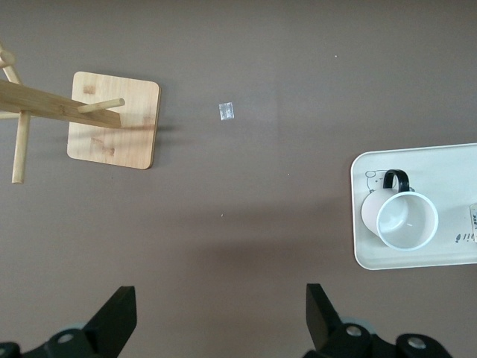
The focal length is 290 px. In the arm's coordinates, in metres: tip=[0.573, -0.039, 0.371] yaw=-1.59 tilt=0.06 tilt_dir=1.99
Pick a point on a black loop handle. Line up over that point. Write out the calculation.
Black loop handle: at (403, 180)
Spot straight below the gripper: (247, 192)
Gap right in the image ≈ 0.253 m
Gap up in the image ≈ 0.026 m
Image right, in the arm's axes = (cos(yaw), sin(yaw)) = (cos(-1.59), sin(-1.59)) = (-0.019, -1.000)
Image up, in the arm's axes = (-sin(yaw), cos(yaw)) = (1.000, -0.019)
Move = gap right * image right + gap up * image up = 0.253 * (-0.019, -1.000) + 0.026 * (1.000, -0.019) = (0.021, -0.253) m
New position = tip + move = (0.573, -0.039) + (0.021, -0.253) = (0.594, -0.292) m
Length of the move = sqrt(0.021^2 + (-0.253)^2) = 0.254 m
Already lined up (within 0.02 m)? 0.254 >= 0.02, so no
